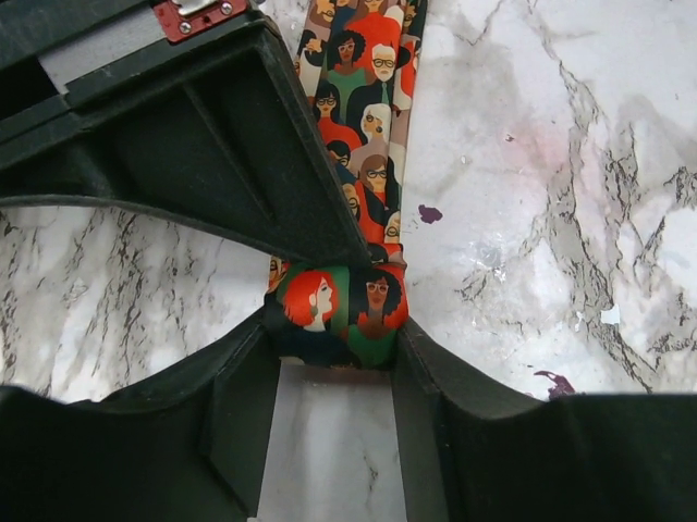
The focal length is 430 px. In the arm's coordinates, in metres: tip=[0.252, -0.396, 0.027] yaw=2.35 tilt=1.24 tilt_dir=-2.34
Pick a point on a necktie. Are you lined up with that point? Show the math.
Necktie: pixel (332, 315)
Where the gripper would land if lowered straight down: (333, 319)
Error right in the image ≈ 0.002 m
Error up in the image ≈ -0.005 m
Image right, in the arm's axes = (cos(yaw), sin(yaw)) = (cos(2.35), sin(2.35)) = (-0.703, 0.711)
Image up, in the arm's axes = (-sin(yaw), cos(yaw)) = (-0.711, -0.703)
Move = error right · image right + error up · image up = 0.002 · (-0.703, 0.711) + (-0.005) · (-0.711, -0.703) = (0.002, 0.005) m
Goal = tip + move = (0.252, -0.396) + (0.002, 0.005) = (0.254, -0.391) m
Length of the move = √(0.002² + 0.005²) = 0.005 m
Lined up (within 0.02 m)? 0.005 < 0.02, so yes
